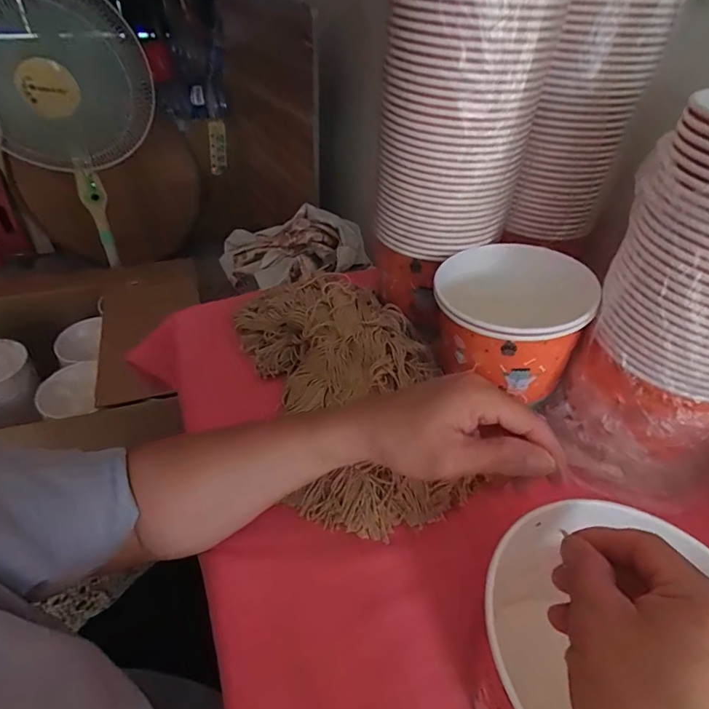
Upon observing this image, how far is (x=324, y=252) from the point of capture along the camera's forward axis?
1.126m

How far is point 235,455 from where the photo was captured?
1.243ft

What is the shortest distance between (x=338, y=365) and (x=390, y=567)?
0.212 m

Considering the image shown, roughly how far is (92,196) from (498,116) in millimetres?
1167

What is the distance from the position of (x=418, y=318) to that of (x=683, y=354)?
29.2 cm

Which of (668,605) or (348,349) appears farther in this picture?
(348,349)

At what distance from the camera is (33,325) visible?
3.594 ft

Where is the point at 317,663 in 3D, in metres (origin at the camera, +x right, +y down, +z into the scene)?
(-0.029, 0.244, 0.358)

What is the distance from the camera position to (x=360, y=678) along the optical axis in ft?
1.146

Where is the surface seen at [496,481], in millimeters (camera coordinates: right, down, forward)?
(144, 128, 461)

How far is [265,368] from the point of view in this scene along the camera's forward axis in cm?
55.8

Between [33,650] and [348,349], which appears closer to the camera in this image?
[33,650]

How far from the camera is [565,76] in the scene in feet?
1.506

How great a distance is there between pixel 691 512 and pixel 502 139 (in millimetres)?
406

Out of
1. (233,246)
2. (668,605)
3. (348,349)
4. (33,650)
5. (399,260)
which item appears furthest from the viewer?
(233,246)

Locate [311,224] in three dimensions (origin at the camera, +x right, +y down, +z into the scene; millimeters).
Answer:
(-105, -319, 1117)

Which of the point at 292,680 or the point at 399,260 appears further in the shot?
the point at 399,260

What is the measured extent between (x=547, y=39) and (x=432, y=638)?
52.0 cm

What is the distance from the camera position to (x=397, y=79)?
0.421 m

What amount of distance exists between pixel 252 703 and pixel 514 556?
241 millimetres

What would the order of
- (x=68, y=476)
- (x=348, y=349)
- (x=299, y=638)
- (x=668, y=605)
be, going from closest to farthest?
1. (x=668, y=605)
2. (x=68, y=476)
3. (x=299, y=638)
4. (x=348, y=349)

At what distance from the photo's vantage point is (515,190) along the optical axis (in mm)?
543

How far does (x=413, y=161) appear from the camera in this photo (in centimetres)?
47.4
